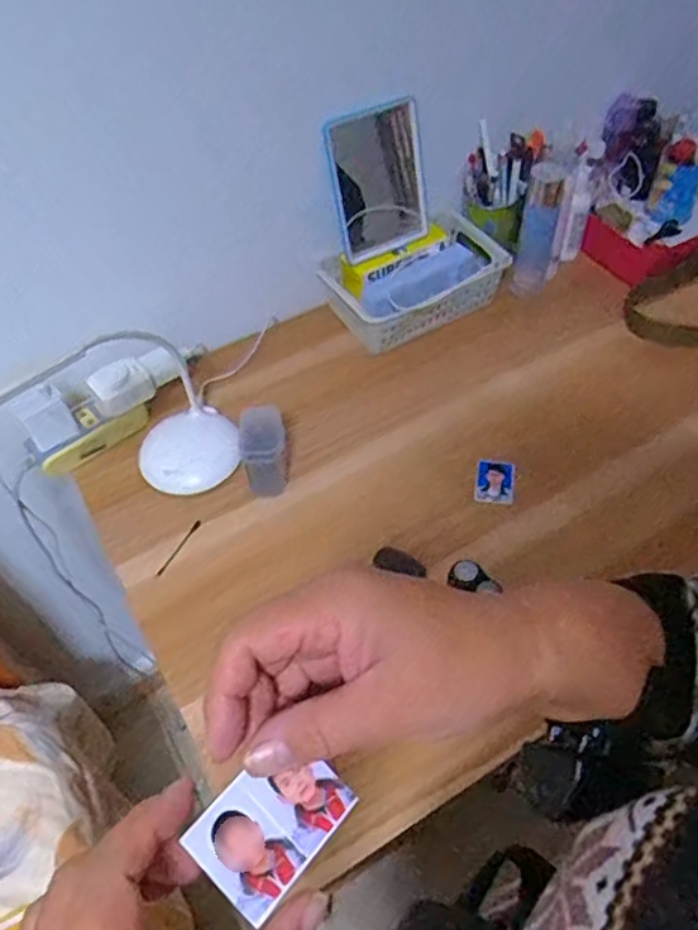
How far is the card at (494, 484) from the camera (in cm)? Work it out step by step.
Endpoints: (494, 460), (494, 504)
Actual size: about 4.7 cm
Size in pixels = 504 - 460 = 44 px
Focal length: about 720 px
Depth = focal length * actual size / size in pixels = 720 * 4.7 / 44 = 76.9 cm
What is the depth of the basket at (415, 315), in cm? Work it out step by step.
Endpoints: (334, 313), (501, 248)
Actual size: about 23.1 cm
Size in pixels = sqrt((501 - 334)^2 + (313 - 248)^2) = 179 px
Depth = focal length * actual size / size in pixels = 720 * 23.1 / 179 = 92.9 cm
